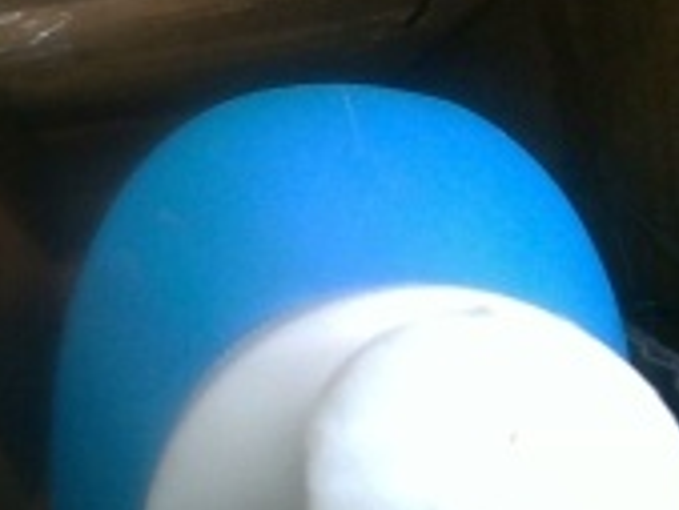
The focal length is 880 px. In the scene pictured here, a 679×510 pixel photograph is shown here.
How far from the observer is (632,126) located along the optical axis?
0.363 ft

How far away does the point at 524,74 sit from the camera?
0.137 meters

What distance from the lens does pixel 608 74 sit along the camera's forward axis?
114mm

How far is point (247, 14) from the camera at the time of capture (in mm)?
145

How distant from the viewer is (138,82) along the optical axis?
0.176m

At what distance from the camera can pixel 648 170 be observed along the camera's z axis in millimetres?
109

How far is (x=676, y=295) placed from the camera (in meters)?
0.092

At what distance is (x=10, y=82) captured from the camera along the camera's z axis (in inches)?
6.03
